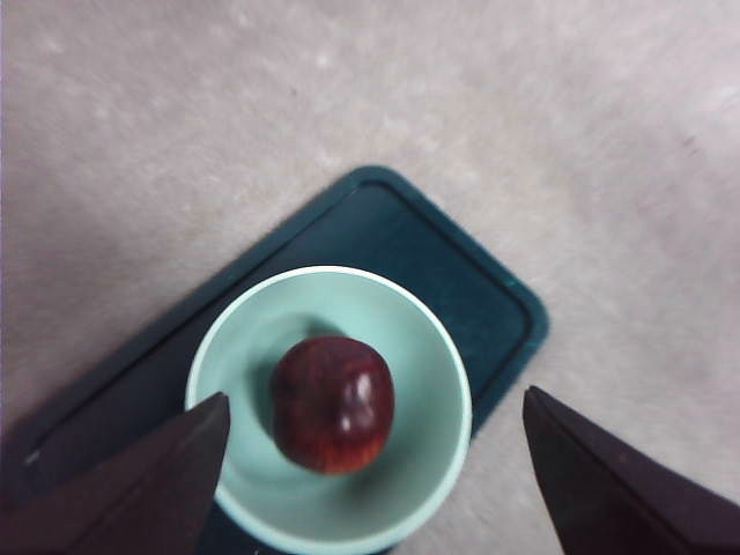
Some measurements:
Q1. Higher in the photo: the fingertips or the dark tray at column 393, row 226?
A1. The dark tray at column 393, row 226

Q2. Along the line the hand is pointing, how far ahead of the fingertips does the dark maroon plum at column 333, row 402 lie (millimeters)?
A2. 91 millimeters

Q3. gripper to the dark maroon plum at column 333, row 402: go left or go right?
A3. Left

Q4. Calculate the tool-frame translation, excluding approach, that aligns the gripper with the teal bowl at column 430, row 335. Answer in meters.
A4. Right: 0.024 meters, then down: 0.046 meters

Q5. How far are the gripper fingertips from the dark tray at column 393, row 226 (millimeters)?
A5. 221 millimeters

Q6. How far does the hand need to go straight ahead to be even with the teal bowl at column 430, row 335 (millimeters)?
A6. 126 millimeters

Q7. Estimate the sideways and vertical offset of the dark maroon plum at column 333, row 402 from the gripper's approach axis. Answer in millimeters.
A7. Left: 21 millimeters, then down: 61 millimeters

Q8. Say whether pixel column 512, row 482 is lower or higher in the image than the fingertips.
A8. Lower

